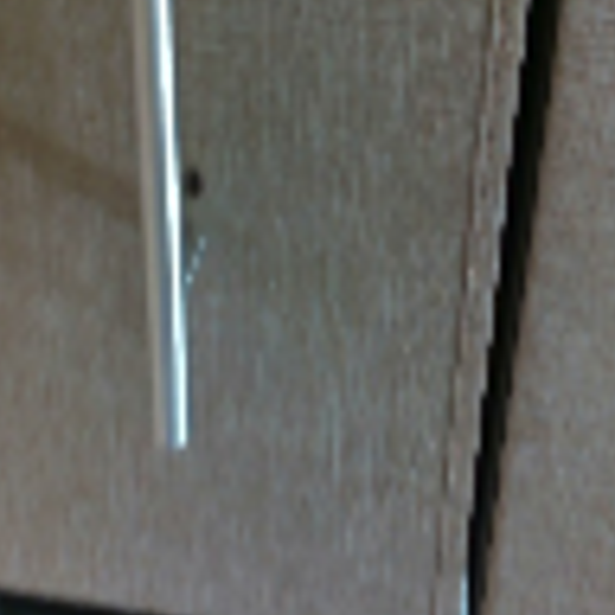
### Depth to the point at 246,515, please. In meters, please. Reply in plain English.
From the viewpoint of this photo, the point at 246,515 is 0.277 m away.

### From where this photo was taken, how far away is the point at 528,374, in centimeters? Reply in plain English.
Relative to the camera, the point at 528,374 sits at a depth of 23.5 cm.

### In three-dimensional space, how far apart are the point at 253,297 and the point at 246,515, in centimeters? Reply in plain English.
The estimated distance from the point at 246,515 to the point at 253,297 is 6.5 cm.

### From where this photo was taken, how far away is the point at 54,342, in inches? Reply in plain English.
The camera sees the point at 54,342 at a depth of 10.2 in.

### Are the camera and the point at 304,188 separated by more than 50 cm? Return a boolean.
False

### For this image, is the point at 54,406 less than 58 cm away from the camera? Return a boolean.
True

